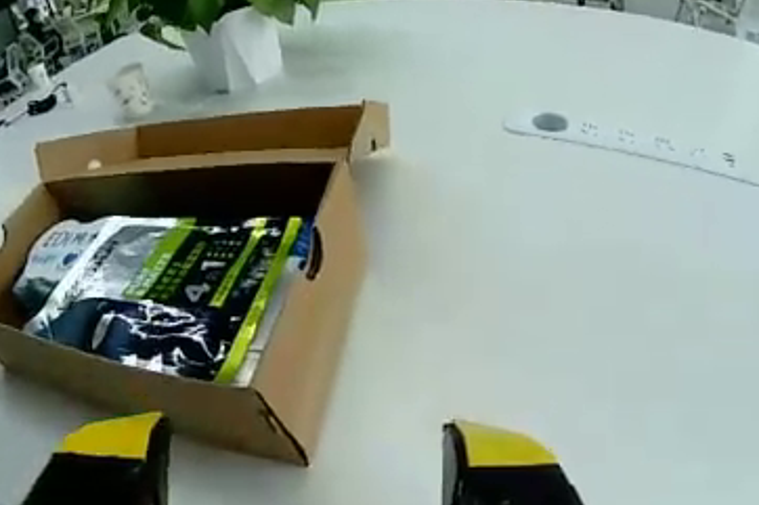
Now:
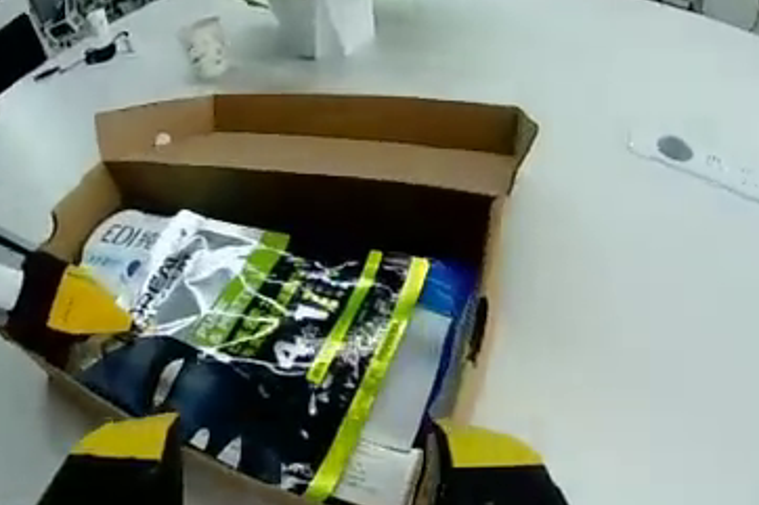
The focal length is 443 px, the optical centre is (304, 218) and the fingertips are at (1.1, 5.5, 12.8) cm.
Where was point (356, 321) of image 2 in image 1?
[247, 264]
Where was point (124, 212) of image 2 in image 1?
[63, 222]
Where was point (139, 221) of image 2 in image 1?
[74, 226]
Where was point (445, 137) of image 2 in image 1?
[315, 132]
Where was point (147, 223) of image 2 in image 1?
[81, 227]
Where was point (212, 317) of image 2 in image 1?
[138, 280]
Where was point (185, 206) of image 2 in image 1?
[113, 211]
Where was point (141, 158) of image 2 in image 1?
[73, 176]
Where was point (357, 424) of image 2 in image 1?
[246, 341]
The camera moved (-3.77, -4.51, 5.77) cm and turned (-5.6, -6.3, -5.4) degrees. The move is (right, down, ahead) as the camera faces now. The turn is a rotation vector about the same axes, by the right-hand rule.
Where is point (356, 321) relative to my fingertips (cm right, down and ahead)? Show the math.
In image 1: (247, 264)
Lens distortion: small
Corrected for the turn = (247, 264) rotated by (5.6, 6.3, 5.4) degrees = (294, 217)
Shift in y = 217 - 321 = -104 px
Pixels from centre = 217 - 218 = -1 px
Depth = (focal length * move down - pixels from centre * move ahead) / shift = (443 * (-4.51) - (-1) * 5.77) / (-104) = (-1997.93 - (-5.77)) / (-104) = -1992.16 / (-104) = 19.2 cm
Right of the camera ~ 2.3 cm
Down from the camera ~ 4.6 cm
Offset = (right, down, depth) - fingertips = (2.3, 4.6, 19.2) - (1.1, 5.5, 12.8) = (1.2, -0.9, 6.4) cm
Would closing now pinch that exact spot? no
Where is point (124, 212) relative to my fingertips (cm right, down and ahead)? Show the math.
In image 1: (63, 222)
Lens distortion: large, but it has little effect on this depth
Corrected for the turn = (63, 222) rotated by (5.6, 6.3, 5.4) degrees = (124, 160)
Shift in y = 160 - 212 = -52 px
Pixels from centre = 160 - 218 = -58 px
Depth = (focal length * move down - pixels from centre * move ahead) / shift = (443 * (-4.51) - (-58) * 5.77) / (-52) = (-1997.93 - (-334.66)) / (-52) = -1663.27 / (-52) = 32.0 cm
Right of the camera ~ -13.7 cm
Down from the camera ~ -0.4 cm
Offset = (right, down, depth) - fingertips = (-13.7, -0.4, 32.0) - (1.1, 5.5, 12.8) = (-14.8, -5.9, 19.2) cm
Would closing now pinch that exact spot? no
